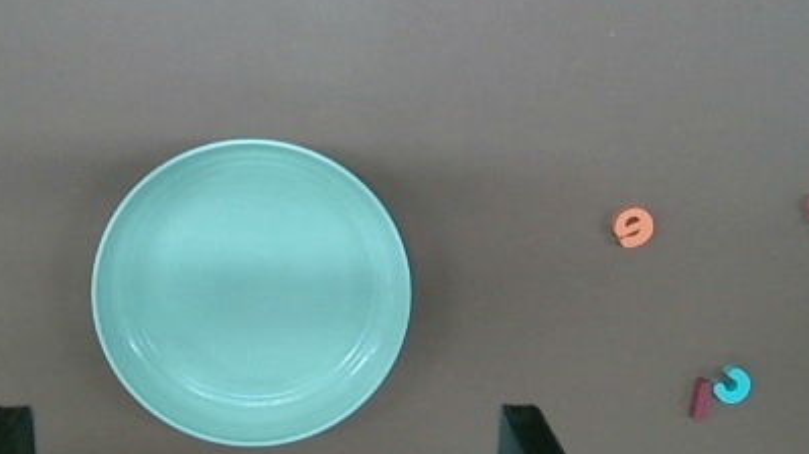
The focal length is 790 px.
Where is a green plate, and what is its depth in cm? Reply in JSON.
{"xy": [252, 280], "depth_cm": 51.1}
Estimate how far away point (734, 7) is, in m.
0.499
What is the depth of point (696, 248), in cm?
51.9
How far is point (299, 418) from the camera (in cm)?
50.6
